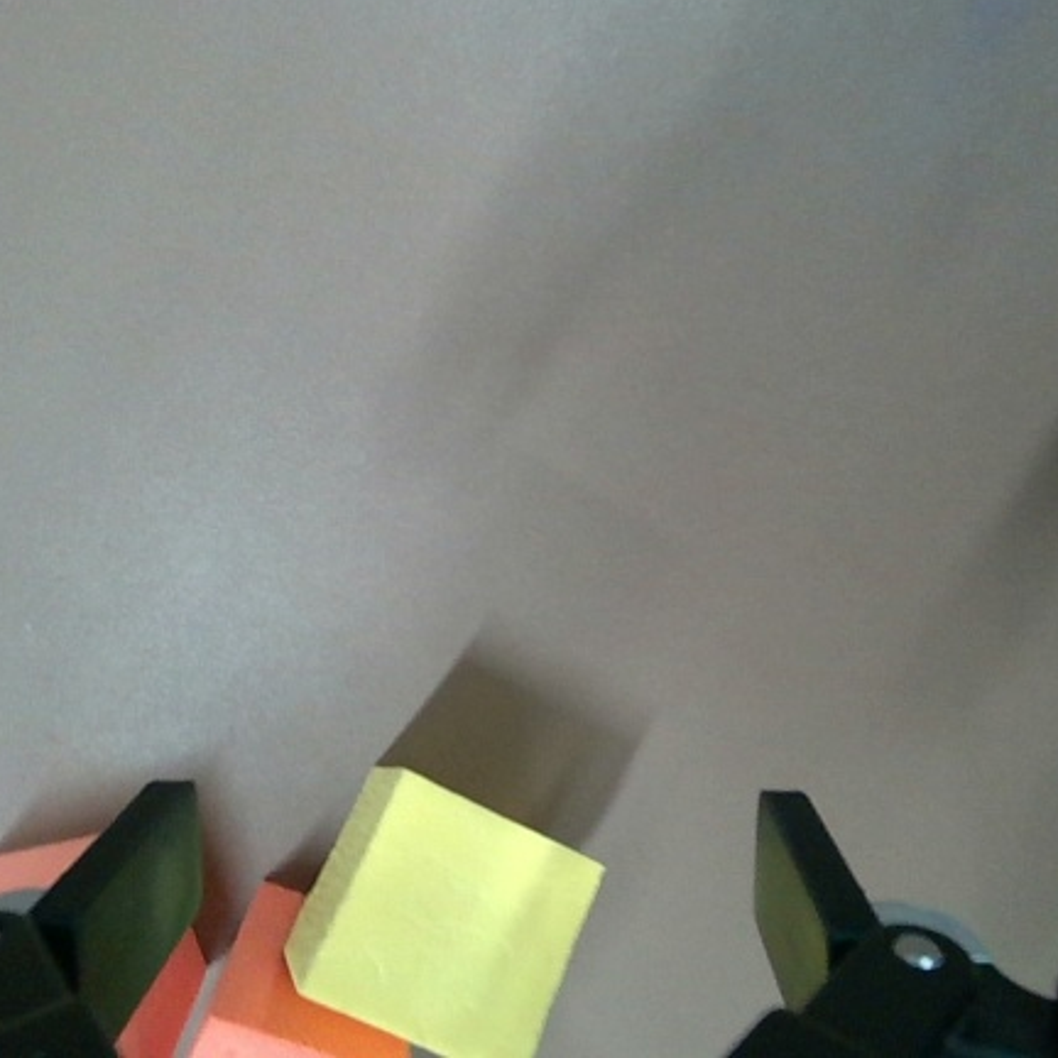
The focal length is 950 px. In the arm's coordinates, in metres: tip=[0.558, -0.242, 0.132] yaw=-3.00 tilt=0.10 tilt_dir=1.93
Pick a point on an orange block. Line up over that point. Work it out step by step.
Orange block: pixel (263, 1020)
Spot straight below the gripper: (497, 596)
Error right in the image ≈ -0.069 m
Error up in the image ≈ -0.106 m
Image right, in the arm's axes = (cos(yaw), sin(yaw)) = (cos(-3.00), sin(-3.00)) = (-0.990, -0.141)
Image up, in the arm's axes = (-sin(yaw), cos(yaw)) = (0.141, -0.990)
Move = error right × image right + error up × image up = -0.069 × (-0.990, -0.141) + (-0.106) × (0.141, -0.990) = (0.053, 0.115) m
New position = tip + move = (0.558, -0.242) + (0.053, 0.115) = (0.611, -0.127) m
Distance to move = √(0.053² + 0.115²) = 0.127 m
Lined up before the move (within 0.02 m)? 0.127 ≥ 0.02, so no
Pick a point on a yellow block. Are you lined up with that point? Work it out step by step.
Yellow block: pixel (442, 917)
Spot straight below the gripper: (497, 596)
Error right in the image ≈ -0.016 m
Error up in the image ≈ -0.067 m
Image right, in the arm's axes = (cos(yaw), sin(yaw)) = (cos(-3.00), sin(-3.00)) = (-0.990, -0.141)
Image up, in the arm's axes = (-sin(yaw), cos(yaw)) = (0.141, -0.990)
Move = error right × image right + error up × image up = -0.016 × (-0.990, -0.141) + (-0.067) × (0.141, -0.990) = (0.006, 0.069) m
New position = tip + move = (0.558, -0.242) + (0.006, 0.069) = (0.564, -0.173) m
Distance to move = √(0.006² + 0.069²) = 0.069 m
Lined up (within 0.02 m)? 0.069 ≥ 0.02, so no
